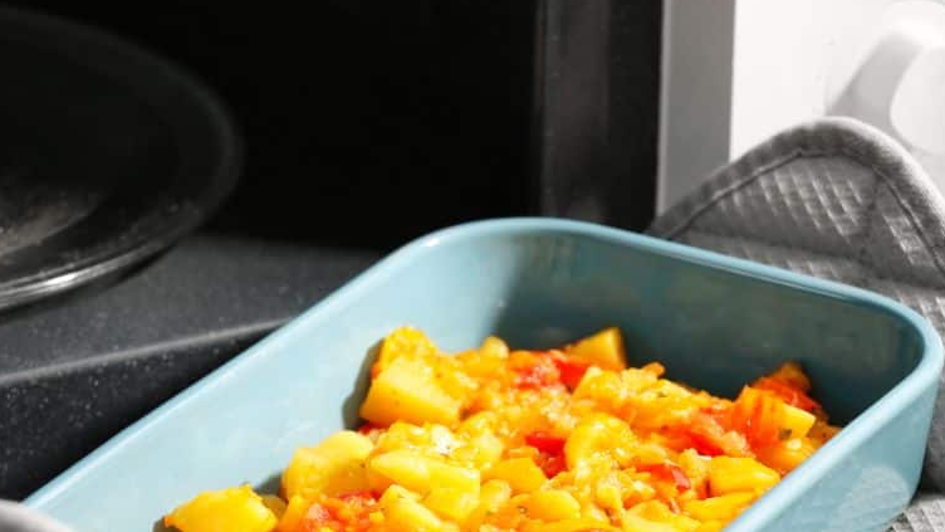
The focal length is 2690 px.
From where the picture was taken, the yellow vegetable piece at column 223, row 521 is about 65.1 cm away.
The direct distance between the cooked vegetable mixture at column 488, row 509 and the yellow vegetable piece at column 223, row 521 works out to 6.5 cm.
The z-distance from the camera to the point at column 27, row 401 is 70.6 cm.
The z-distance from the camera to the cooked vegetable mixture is 66.2 cm.
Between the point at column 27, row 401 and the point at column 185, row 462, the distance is 6.3 cm.
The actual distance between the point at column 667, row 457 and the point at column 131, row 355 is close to 14.9 cm.
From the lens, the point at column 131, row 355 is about 72.0 cm away.
